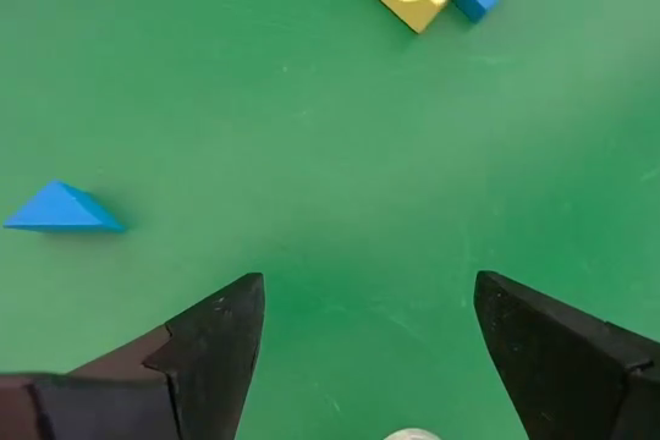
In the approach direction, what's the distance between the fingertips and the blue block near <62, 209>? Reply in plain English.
Moving straight along its axis, the tool tip reaches the level of the blue block near <62, 209> after 64mm.
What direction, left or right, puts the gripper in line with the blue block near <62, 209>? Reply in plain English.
The lateral correction needed for the blue block near <62, 209> is to the left.
